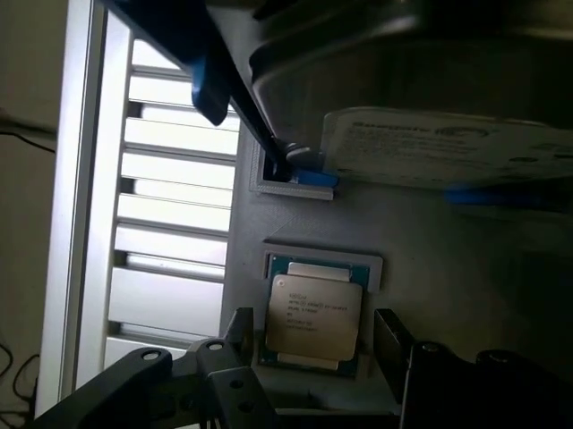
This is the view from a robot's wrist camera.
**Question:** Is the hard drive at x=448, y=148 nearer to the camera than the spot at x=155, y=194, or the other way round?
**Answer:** The hard drive at x=448, y=148.

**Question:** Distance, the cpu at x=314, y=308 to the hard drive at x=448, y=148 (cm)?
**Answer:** 11.0 cm.

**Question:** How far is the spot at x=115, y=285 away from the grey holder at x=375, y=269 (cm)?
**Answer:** 13.9 cm.

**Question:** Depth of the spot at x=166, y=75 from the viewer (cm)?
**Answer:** 18.2 cm.

